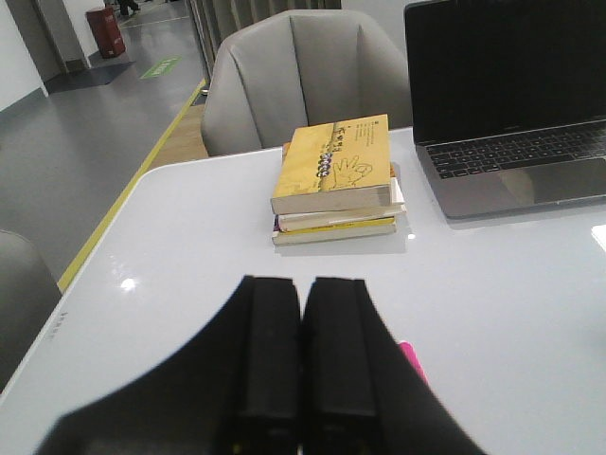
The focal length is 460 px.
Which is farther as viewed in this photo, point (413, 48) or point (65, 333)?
point (413, 48)

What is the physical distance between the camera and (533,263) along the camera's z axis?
484 millimetres

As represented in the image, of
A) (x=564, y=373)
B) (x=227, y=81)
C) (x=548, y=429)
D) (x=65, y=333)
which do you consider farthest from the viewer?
(x=227, y=81)

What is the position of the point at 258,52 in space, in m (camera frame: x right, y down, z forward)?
(-0.101, -0.346, 1.048)

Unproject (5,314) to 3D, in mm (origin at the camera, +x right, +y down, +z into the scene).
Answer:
(-425, 153, 667)

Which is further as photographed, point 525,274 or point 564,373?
point 525,274

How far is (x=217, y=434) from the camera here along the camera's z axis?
6.1 cm

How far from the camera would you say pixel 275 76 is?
1069mm

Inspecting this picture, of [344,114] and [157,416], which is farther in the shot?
[344,114]

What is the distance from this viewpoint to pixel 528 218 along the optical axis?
0.55 meters

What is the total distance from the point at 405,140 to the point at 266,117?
41.0 centimetres

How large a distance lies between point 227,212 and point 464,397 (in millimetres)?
417

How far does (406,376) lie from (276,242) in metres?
0.51

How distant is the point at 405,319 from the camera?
17.69 inches

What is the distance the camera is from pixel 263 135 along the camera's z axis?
1.09 meters

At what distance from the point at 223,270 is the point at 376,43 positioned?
67.6 cm

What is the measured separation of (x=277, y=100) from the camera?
3.551ft

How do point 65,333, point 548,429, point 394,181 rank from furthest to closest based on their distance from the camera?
point 394,181 > point 65,333 > point 548,429

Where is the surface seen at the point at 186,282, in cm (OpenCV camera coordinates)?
(-14.2, 9.1, 56.0)

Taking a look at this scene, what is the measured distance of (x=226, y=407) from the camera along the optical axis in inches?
2.61

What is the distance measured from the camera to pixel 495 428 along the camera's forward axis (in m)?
0.35

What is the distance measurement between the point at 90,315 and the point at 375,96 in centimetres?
73.7

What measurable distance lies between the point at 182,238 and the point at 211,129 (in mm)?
392
